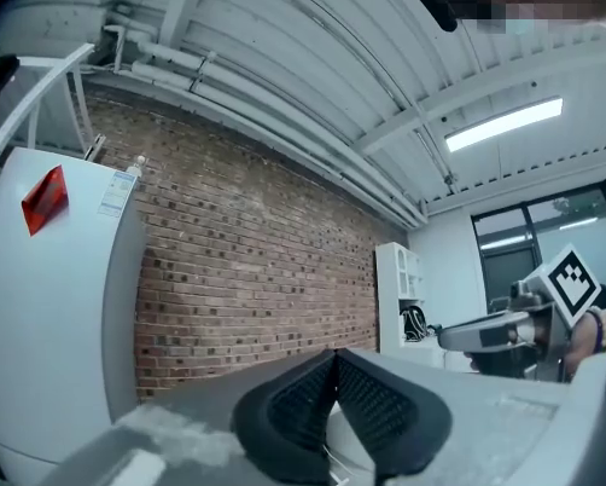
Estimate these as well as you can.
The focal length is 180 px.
Input: depth of point (274, 271)
Output: The depth is 1.28 m.
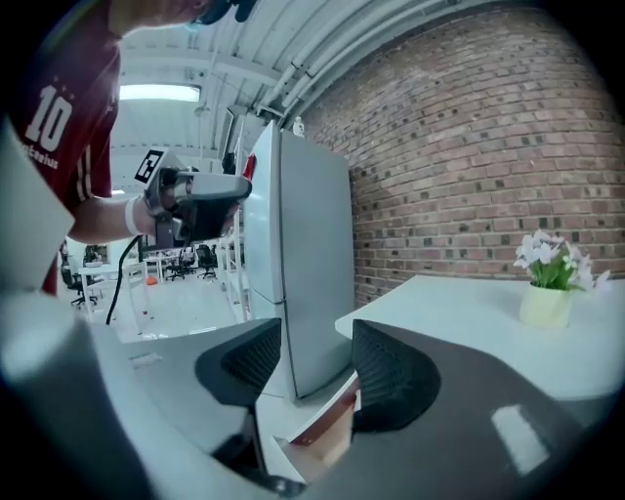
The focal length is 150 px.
Input: depth of point (221, 151)
Output: The depth is 2.07 m.
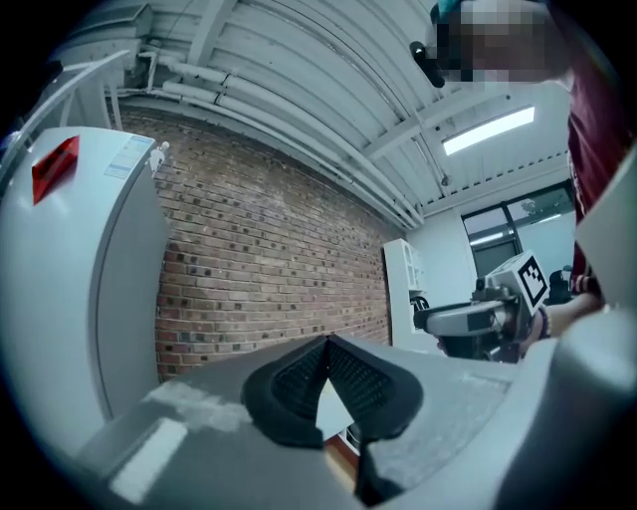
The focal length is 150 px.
Input: depth of point (256, 331)
Output: The depth is 0.78 m.
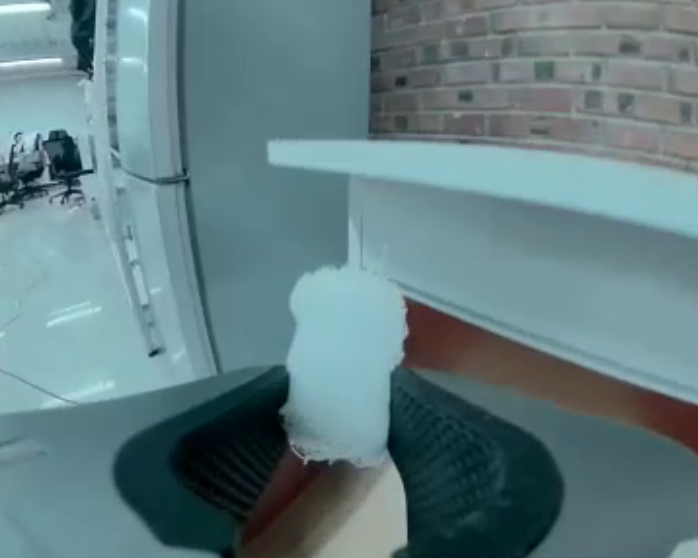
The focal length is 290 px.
Input: depth of point (297, 274)
Output: The depth is 0.68 m.
